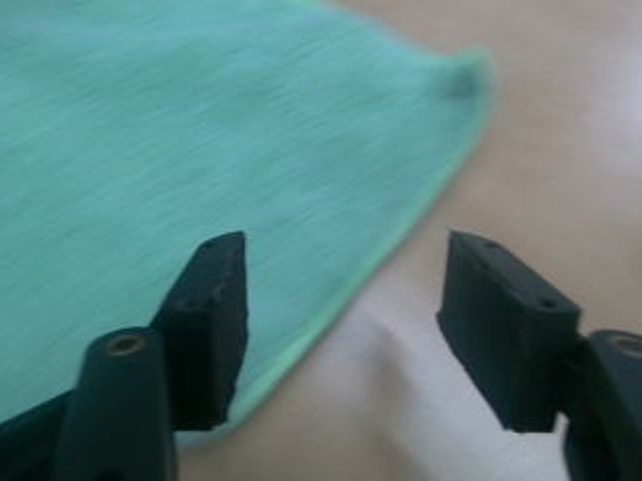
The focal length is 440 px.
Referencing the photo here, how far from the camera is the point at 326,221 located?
163 mm

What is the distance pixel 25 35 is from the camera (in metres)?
0.201

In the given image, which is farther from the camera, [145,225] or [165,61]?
[165,61]

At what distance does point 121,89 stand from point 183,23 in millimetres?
47

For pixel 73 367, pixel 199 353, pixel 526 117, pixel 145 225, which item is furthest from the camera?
pixel 526 117

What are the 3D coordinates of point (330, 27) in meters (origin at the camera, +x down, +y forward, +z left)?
(-0.101, 0.206, -0.004)

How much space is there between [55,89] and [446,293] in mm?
187

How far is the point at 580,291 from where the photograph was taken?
0.154m

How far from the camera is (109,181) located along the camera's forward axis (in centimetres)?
16.8

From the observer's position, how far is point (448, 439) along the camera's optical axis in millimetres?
134

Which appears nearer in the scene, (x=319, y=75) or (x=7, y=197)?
(x=7, y=197)

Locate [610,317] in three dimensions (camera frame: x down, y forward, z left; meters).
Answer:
(0.026, 0.150, -0.099)

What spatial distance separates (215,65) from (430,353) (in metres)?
0.152

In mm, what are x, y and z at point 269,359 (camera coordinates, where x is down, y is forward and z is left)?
(39, 142, 17)

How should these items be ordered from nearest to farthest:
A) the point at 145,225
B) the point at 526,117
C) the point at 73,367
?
the point at 73,367
the point at 145,225
the point at 526,117

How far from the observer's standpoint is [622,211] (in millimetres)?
167

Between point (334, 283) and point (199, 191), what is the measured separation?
0.063 metres

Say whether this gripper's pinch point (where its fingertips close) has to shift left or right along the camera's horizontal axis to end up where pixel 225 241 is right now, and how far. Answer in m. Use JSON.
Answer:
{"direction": "left", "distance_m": 0.027}

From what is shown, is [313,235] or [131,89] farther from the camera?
[131,89]

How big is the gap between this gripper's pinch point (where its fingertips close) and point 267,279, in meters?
0.048

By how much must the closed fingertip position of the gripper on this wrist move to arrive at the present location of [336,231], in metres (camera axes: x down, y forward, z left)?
(-0.010, 0.049, 0.000)

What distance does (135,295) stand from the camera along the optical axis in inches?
5.90

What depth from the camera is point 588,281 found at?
0.155 meters

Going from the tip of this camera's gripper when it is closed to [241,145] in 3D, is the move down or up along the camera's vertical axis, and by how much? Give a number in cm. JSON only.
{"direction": "up", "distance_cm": 4.5}

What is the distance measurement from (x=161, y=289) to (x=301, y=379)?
2.27 inches

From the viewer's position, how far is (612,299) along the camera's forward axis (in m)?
0.153

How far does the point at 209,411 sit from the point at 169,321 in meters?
0.018
